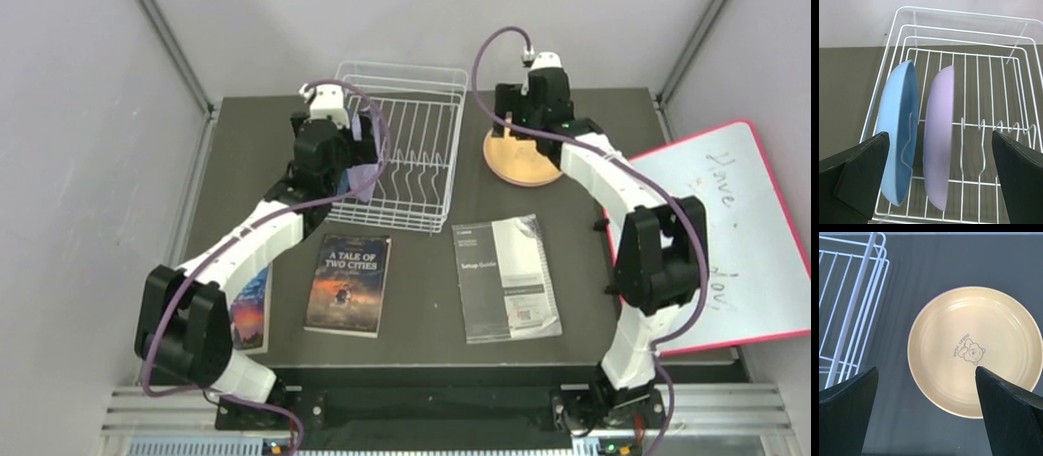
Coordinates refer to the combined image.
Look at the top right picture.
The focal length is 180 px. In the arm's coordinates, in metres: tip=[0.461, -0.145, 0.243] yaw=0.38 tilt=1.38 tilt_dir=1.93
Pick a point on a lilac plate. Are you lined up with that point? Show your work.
Lilac plate: at (938, 140)
Where the gripper would land if lowered vertically: (937, 147)
Offset right in the picture ≈ 0.001 m
Offset up in the picture ≈ 0.007 m
Picture right, in the arm's axes = (cos(yaw), sin(yaw)) = (cos(0.38), sin(0.38)) = (0.929, 0.371)
Picture up, in the arm's axes = (-sin(yaw), cos(yaw)) = (-0.371, 0.929)
Move = offset right × picture right + offset up × picture up = 0.001 × (0.929, 0.371) + 0.007 × (-0.371, 0.929) = (-0.002, 0.007) m
Target = tip + move = (0.461, -0.145) + (-0.002, 0.007) = (0.459, -0.138) m
Distance to move = √((-0.002)² + 0.007²) = 0.007 m
Lined up (within 0.02 m)? 0.007 < 0.02, so yes
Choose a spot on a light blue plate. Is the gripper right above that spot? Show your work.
Light blue plate: at (896, 135)
Where the gripper would land if lowered vertically: (937, 147)
Offset right in the picture ≈ -0.039 m
Offset up in the picture ≈ 0.009 m
Picture right, in the arm's axes = (cos(yaw), sin(yaw)) = (cos(0.38), sin(0.38)) = (0.929, 0.371)
Picture up, in the arm's axes = (-sin(yaw), cos(yaw)) = (-0.371, 0.929)
Move = offset right × picture right + offset up × picture up = -0.039 × (0.929, 0.371) + 0.009 × (-0.371, 0.929) = (-0.040, -0.006) m
Target = tip + move = (0.461, -0.145) + (-0.040, -0.006) = (0.421, -0.151) m
Distance to move = √((-0.040)² + (-0.006)²) = 0.040 m
Lined up (within 0.02 m)? 0.040 ≥ 0.02, so no
